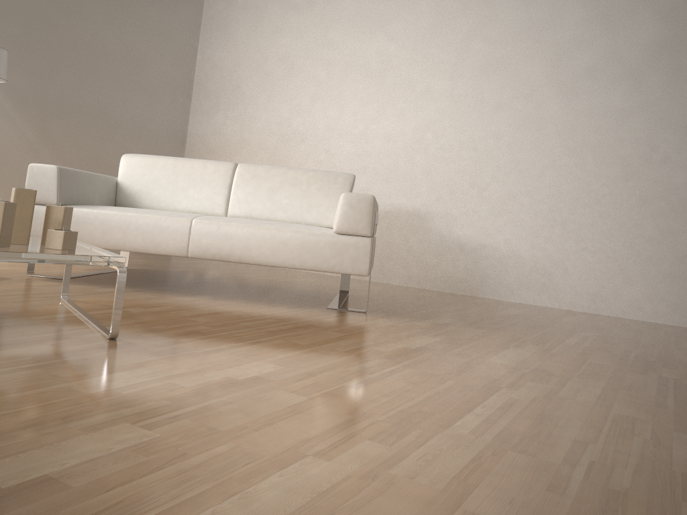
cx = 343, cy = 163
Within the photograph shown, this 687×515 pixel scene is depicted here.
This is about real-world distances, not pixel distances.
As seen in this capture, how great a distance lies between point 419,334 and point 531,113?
2.37 meters

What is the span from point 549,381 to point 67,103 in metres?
4.27

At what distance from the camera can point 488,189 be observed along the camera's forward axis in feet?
14.2

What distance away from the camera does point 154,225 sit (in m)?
2.88

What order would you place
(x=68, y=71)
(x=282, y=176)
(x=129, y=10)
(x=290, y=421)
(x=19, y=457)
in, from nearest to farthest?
1. (x=19, y=457)
2. (x=290, y=421)
3. (x=282, y=176)
4. (x=68, y=71)
5. (x=129, y=10)

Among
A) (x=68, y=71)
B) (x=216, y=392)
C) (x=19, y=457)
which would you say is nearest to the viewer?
(x=19, y=457)

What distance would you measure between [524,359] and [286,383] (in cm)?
103

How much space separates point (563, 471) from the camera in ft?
3.57

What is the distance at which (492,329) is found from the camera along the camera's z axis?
275cm

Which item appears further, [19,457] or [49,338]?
[49,338]

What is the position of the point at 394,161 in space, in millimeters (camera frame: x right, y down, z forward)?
(415, -18, 4748)

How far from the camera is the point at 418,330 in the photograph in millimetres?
2530

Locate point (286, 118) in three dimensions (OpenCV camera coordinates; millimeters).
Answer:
(-515, -411, 5338)

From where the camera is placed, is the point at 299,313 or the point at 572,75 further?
the point at 572,75

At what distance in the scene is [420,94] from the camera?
4.72 meters

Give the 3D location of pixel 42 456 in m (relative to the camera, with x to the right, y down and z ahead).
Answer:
(-0.48, 0.47, 0.94)

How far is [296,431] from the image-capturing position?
1.16 m

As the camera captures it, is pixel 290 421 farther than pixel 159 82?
No

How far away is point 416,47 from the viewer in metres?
4.80

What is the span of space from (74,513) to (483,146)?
3936 millimetres

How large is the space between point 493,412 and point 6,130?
4152mm

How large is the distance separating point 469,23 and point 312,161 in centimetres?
174

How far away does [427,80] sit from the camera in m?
4.71
